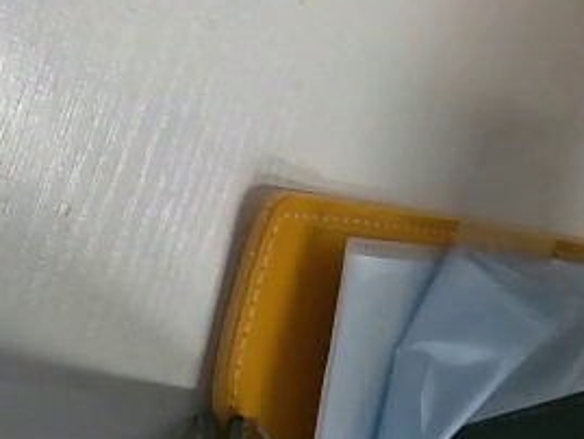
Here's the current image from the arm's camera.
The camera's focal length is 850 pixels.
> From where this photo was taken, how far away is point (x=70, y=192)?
About 12 cm
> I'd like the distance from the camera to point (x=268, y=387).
About 15 cm
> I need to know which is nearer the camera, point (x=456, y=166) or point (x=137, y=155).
Point (x=137, y=155)
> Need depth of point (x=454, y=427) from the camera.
About 19 cm
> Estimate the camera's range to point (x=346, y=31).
About 15 cm
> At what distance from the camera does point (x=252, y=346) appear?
About 15 cm
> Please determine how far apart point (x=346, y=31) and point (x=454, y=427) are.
About 9 cm
